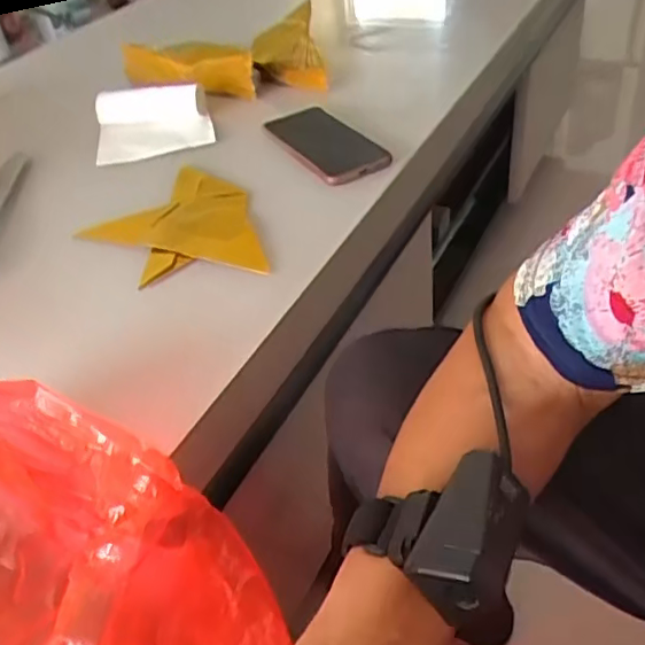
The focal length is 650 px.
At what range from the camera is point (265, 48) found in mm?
1039

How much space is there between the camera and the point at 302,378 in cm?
56.9

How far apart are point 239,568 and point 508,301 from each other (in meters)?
0.243

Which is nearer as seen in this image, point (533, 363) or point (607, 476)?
point (533, 363)

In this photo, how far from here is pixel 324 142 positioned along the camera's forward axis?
755 mm

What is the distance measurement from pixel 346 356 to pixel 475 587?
0.212 metres

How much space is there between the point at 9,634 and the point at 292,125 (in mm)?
599

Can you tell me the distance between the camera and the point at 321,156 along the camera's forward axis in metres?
0.780

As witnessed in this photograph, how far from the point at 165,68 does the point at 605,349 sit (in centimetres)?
77.0

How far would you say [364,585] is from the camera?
11.10 inches

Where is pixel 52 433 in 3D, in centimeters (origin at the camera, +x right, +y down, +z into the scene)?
(-17.4, 7.1, 41.7)

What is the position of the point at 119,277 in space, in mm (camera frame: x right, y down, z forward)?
(-185, -41, 594)

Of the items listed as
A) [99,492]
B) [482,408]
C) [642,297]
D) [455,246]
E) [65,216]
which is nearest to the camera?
[642,297]

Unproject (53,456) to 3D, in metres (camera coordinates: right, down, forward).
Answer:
(-0.172, 0.086, 0.416)

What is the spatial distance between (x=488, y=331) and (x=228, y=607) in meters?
0.241

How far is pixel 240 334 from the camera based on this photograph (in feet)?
1.882

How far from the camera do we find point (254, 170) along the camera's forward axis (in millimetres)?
746

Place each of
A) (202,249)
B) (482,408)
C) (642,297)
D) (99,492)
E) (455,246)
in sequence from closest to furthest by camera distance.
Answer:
(642,297) → (482,408) → (99,492) → (202,249) → (455,246)

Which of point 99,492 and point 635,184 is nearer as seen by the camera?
point 635,184

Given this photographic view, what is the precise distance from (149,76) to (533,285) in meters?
0.756

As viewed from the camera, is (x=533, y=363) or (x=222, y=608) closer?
(x=533, y=363)

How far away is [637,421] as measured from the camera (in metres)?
0.360

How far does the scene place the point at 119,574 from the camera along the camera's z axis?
368mm
